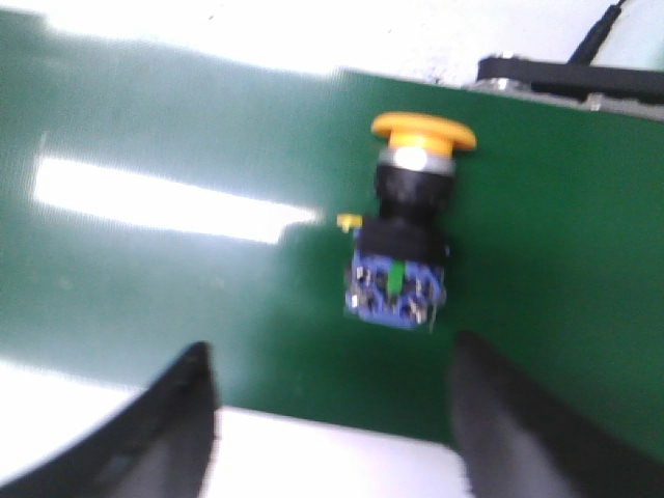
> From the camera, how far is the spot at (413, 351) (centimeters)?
I'd say 20.8 centimeters.
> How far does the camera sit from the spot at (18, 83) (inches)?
The camera is 8.1 inches from the spot at (18, 83).
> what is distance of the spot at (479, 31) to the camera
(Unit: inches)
10.7 inches, roughly.
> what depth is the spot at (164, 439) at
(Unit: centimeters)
Looks like 7.7 centimeters.
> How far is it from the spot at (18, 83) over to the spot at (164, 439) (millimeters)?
About 187 millimeters.
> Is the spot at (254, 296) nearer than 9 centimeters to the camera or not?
No
